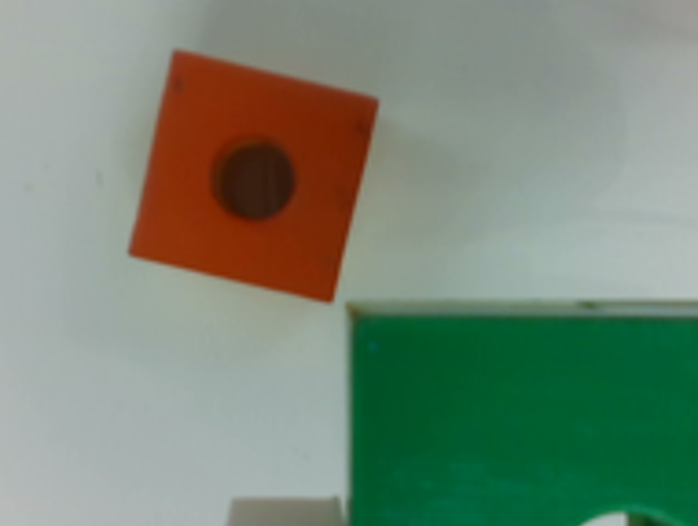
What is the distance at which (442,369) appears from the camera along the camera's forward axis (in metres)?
0.110

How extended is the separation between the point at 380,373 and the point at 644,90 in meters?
0.138

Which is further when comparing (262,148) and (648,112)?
(648,112)

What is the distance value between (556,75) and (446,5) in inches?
1.03

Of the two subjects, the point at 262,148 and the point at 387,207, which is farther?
the point at 387,207

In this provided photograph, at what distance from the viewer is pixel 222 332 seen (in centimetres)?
22.8

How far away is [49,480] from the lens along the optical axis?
230 mm

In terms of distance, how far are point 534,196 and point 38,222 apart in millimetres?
100

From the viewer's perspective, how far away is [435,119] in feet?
0.745

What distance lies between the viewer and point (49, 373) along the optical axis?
22.8 centimetres

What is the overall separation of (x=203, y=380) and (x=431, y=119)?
0.231 feet

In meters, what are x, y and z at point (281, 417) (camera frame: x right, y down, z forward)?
(-0.014, 0.031, 0.230)

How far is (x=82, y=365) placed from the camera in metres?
0.228

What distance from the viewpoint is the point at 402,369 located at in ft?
0.361

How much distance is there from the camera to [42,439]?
22.9 centimetres

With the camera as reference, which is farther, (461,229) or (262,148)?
(461,229)

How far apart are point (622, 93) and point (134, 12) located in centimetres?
9.9

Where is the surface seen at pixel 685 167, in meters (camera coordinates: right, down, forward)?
(0.068, -0.019, 0.229)

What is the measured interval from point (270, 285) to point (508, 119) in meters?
0.065

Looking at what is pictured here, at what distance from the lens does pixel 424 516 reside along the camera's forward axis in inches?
4.36

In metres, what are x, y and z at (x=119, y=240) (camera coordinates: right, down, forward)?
(-0.046, -0.004, 0.227)
